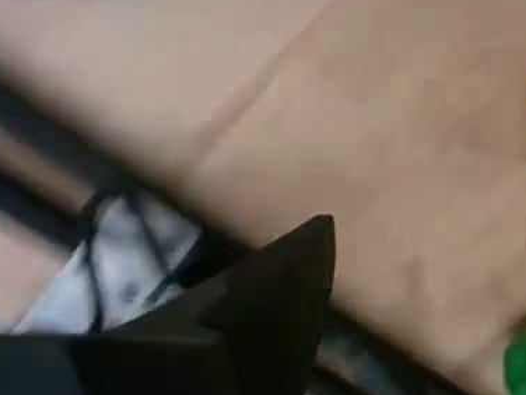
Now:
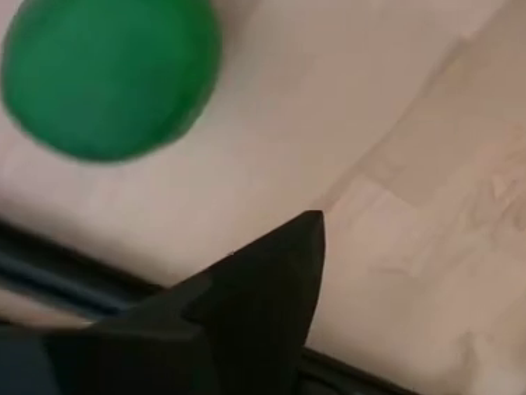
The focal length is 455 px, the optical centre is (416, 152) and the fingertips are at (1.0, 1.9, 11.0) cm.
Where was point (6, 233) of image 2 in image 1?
out of view
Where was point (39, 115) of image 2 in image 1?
out of view
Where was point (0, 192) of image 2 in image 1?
out of view
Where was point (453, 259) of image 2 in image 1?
[398, 173]
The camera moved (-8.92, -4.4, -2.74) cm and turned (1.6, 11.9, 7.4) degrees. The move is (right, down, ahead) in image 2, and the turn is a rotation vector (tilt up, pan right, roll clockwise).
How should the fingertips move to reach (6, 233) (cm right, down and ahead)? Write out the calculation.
In image 1: out of view, so can't triangulate
Depth by eye ≈ 21.3 cm
Right of the camera ≈ -19.5 cm
Down from the camera ≈ 3.8 cm
From the fingertips = (right, down, depth) - fingertips = (-19.5, 3.8, 21.3) - (1.0, 1.9, 11.0) = (-20.5, 1.9, 10.3) cm
Would the fingertips close on that exact spot? no
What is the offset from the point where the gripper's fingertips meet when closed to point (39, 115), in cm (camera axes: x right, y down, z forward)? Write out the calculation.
In image 1: out of view, so can't triangulate
Depth by eye ≈ 15.1 cm
Right of the camera ≈ -12.7 cm
Down from the camera ≈ -1.2 cm
From the fingertips = (right, down, depth) - fingertips = (-12.7, -1.2, 15.1) - (1.0, 1.9, 11.0) = (-13.7, -3.1, 4.1) cm
Would the fingertips close on that exact spot? no
